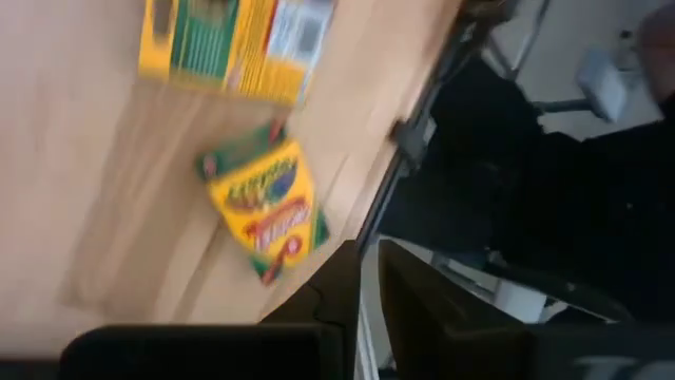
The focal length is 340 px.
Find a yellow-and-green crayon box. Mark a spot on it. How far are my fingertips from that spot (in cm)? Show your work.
Where the fingertips would meet: at (371, 253), depth ≈ 11.0 cm
Yellow-and-green crayon box: at (254, 172), depth ≈ 24.1 cm
Forward = object depth - fingertip depth = 24.1 - 11.0 = 13.1 cm
Right of the fingertips ≈ -7.0 cm
Down from the fingertips ≈ -3.4 cm
Total distance = √(forward² + right² + down²) = √(13.1² + (-7.0)² + (-3.4)²) = 15.2 cm
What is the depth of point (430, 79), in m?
0.362
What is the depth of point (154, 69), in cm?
19.8
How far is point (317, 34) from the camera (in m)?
0.244
